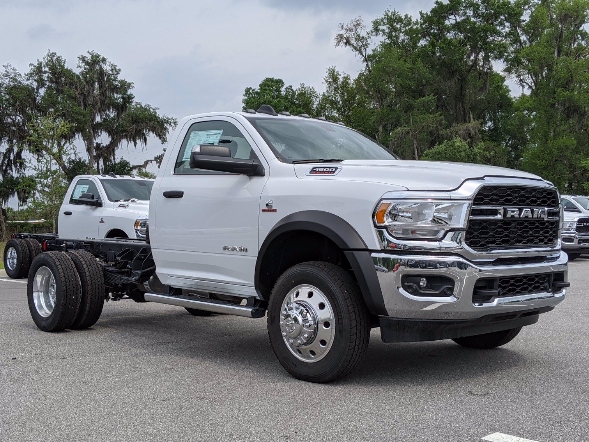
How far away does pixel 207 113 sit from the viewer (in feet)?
20.5

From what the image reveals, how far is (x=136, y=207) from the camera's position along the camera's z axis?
11.3 meters

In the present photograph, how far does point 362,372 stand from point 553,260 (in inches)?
68.0

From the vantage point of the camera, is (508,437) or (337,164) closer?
(508,437)

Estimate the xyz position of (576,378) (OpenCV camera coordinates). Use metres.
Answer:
(2.14, 1.19, 4.89)

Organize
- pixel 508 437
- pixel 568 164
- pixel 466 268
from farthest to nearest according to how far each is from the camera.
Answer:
pixel 568 164, pixel 466 268, pixel 508 437

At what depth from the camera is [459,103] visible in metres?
52.5

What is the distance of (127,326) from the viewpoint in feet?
25.0

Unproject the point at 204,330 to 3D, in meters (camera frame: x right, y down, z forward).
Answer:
(-1.01, 1.23, 7.26)

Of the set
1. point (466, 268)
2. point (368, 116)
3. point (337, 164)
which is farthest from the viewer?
point (368, 116)

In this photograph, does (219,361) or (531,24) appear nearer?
(219,361)

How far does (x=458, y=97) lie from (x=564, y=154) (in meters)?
10.7

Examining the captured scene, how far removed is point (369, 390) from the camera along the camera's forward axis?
179 inches

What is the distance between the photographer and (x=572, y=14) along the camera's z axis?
46.5 metres

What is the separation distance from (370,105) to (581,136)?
64.5 ft

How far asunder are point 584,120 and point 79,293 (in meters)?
44.3

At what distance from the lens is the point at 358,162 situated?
512 cm

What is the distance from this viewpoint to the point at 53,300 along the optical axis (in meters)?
7.16

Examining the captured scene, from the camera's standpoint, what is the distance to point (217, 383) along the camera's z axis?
478 centimetres

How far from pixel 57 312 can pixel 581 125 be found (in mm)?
44749

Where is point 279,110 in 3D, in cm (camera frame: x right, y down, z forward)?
(-125, -905, 5288)

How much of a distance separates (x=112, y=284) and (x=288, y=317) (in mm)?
3109

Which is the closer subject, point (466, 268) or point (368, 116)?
point (466, 268)
